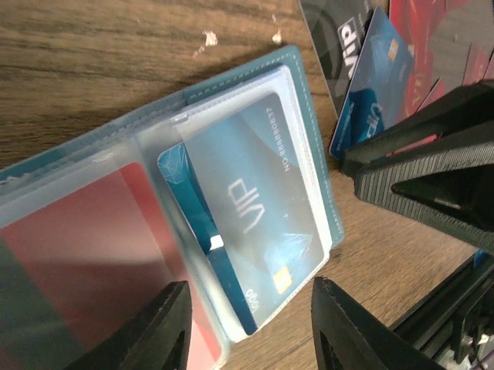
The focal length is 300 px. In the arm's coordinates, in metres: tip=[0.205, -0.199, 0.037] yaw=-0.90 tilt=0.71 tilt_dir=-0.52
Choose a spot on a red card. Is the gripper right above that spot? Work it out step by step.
Red card: at (85, 239)
Spot straight below the gripper: (218, 275)
Error right in the image ≈ -0.042 m
Error up in the image ≈ 0.026 m
Image right, in the arm's axes = (cos(yaw), sin(yaw)) = (cos(-0.90), sin(-0.90)) = (0.622, -0.783)
Image up, in the arm's axes = (-sin(yaw), cos(yaw)) = (0.783, 0.622)
Move = error right × image right + error up × image up = -0.042 × (0.622, -0.783) + 0.026 × (0.783, 0.622) = (-0.006, 0.049) m
Target = tip + move = (0.205, -0.199) + (-0.006, 0.049) = (0.199, -0.150) m
Length of the move = √((-0.006)² + 0.049²) = 0.049 m
Lined up (within 0.02 m)? 0.049 ≥ 0.02, so no
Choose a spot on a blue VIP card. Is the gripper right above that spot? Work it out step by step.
Blue VIP card: at (254, 223)
Spot straight below the gripper: (218, 275)
Error right in the image ≈ 0.017 m
Error up in the image ≈ 0.016 m
Image right, in the arm's axes = (cos(yaw), sin(yaw)) = (cos(-0.90), sin(-0.90)) = (0.622, -0.783)
Image up, in the arm's axes = (-sin(yaw), cos(yaw)) = (0.783, 0.622)
Move = error right × image right + error up × image up = 0.017 × (0.622, -0.783) + 0.016 × (0.783, 0.622) = (0.023, -0.003) m
Target = tip + move = (0.205, -0.199) + (0.023, -0.003) = (0.228, -0.202) m
Length of the move = √(0.023² + (-0.003)²) = 0.023 m
Lined up (within 0.02 m)? 0.023 ≥ 0.02, so no
